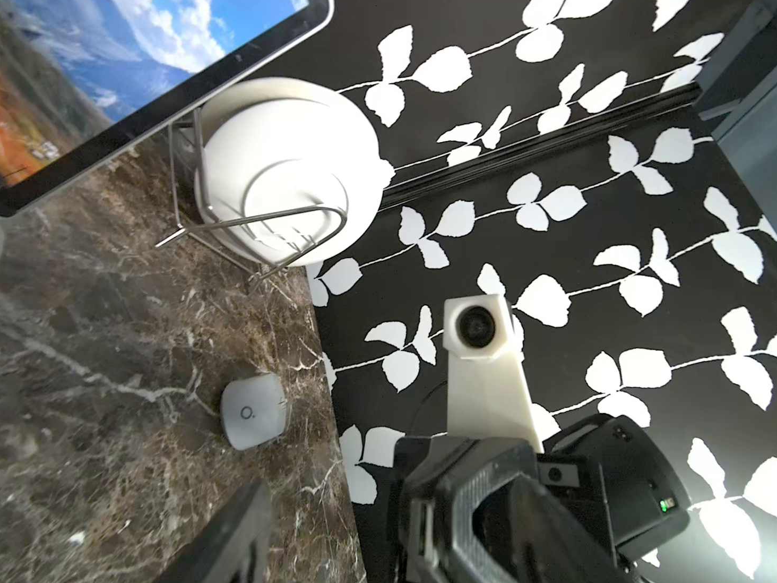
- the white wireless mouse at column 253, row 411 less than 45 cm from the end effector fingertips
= Yes.
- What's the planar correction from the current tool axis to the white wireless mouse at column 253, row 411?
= Left 12.9 cm, down 15.8 cm.
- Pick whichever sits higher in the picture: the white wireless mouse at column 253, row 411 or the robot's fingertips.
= The white wireless mouse at column 253, row 411.
